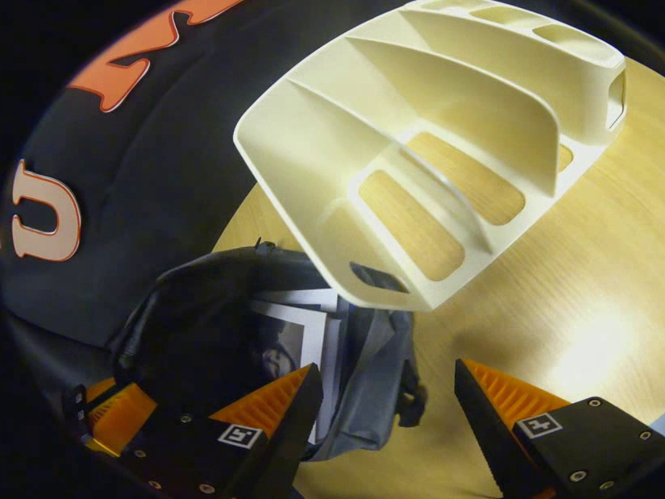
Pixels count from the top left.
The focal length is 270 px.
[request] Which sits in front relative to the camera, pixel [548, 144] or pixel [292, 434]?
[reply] pixel [292, 434]
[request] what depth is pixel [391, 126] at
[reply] 11.3 in
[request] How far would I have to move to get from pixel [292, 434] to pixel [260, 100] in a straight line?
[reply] 11.3 in
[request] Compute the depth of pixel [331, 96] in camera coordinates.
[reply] 9.1 in
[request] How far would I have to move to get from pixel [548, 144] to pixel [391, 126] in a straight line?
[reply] 8.2 in
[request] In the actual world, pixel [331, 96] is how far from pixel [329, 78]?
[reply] 1.0 in
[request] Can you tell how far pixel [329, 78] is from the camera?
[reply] 8.3 in
